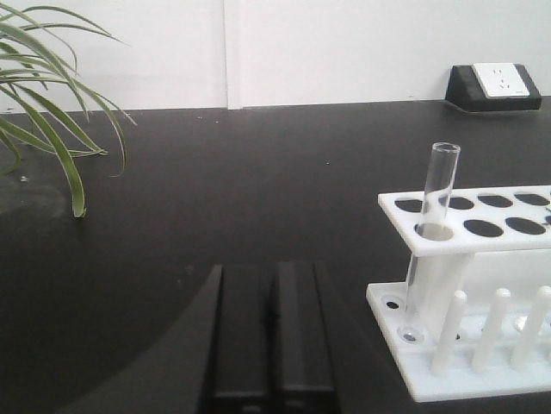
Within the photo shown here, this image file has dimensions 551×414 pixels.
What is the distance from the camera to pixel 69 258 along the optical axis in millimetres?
411

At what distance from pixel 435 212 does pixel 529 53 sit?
803 millimetres

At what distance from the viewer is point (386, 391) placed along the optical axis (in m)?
0.07

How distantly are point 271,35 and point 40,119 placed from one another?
1.513 ft

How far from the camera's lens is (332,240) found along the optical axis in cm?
44.0

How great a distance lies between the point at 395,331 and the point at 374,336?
17 millimetres

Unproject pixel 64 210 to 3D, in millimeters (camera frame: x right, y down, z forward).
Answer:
(-231, 24, 489)

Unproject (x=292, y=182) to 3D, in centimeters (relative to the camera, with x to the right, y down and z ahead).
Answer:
(3.4, -0.9, 55.7)

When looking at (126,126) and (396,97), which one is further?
(396,97)

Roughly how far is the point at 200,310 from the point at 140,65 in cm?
76.9

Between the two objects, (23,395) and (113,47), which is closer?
(23,395)

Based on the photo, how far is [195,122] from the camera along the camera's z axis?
757 mm

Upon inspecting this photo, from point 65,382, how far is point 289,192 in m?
0.32

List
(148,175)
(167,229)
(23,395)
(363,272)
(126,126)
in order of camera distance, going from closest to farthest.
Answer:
1. (23,395)
2. (363,272)
3. (167,229)
4. (148,175)
5. (126,126)

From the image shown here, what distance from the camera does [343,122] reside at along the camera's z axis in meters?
0.76

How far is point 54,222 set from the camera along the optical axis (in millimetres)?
468

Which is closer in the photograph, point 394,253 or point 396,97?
point 394,253

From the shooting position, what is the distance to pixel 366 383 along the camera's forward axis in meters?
0.07

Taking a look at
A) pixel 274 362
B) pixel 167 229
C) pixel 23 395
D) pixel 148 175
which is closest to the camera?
pixel 274 362

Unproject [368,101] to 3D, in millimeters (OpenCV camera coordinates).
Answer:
(213, -183, 886)

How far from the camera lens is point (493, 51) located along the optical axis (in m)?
0.88

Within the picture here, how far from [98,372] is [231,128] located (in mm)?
493

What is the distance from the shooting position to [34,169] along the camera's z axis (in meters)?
0.58
